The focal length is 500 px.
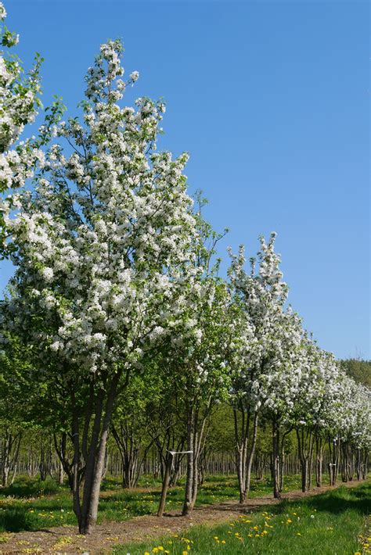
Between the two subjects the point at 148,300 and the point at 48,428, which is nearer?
the point at 148,300

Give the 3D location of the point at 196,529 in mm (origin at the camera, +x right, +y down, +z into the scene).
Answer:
(300, 7177, 14164)

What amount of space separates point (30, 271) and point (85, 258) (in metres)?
2.03

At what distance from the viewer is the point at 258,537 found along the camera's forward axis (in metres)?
12.9

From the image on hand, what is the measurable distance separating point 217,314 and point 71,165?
8.94 m

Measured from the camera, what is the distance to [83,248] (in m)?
17.1

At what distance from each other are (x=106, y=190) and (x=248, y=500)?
22746 millimetres

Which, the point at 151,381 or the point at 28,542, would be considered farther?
the point at 151,381

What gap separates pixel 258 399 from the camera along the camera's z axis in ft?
93.4

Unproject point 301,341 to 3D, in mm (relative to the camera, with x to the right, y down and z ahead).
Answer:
(9107, 5059, 39031)

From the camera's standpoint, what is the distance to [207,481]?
62.5 meters

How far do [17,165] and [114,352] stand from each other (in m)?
7.32

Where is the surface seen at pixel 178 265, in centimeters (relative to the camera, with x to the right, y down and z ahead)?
(-30, -49, 1998)

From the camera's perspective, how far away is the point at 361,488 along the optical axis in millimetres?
38281

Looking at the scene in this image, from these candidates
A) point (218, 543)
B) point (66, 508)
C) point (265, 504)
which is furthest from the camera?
point (265, 504)

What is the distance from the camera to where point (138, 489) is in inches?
1560

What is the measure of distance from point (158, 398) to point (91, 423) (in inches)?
183

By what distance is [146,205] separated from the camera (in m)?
17.9

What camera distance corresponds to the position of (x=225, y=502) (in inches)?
1161

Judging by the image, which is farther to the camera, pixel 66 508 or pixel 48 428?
pixel 48 428

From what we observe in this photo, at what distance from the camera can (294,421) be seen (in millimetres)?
32750

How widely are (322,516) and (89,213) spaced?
45.2 ft

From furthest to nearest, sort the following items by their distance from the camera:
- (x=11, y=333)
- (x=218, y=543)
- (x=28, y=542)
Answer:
(x=11, y=333) → (x=28, y=542) → (x=218, y=543)
